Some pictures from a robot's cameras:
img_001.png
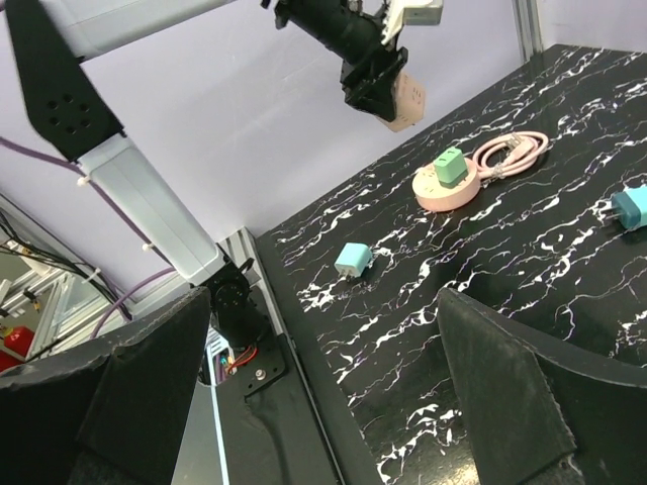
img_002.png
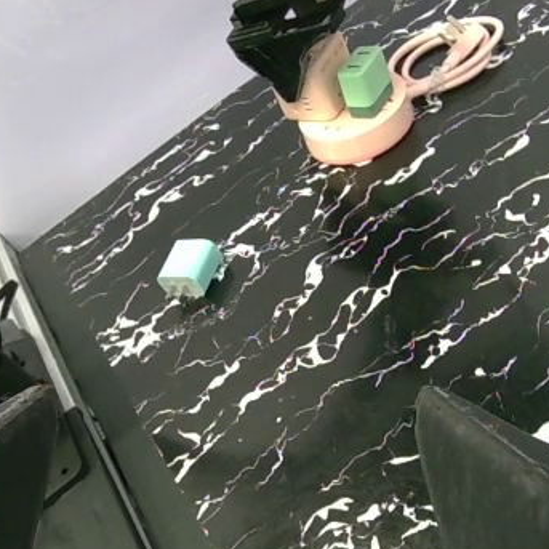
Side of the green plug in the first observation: right.
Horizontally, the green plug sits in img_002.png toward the right.
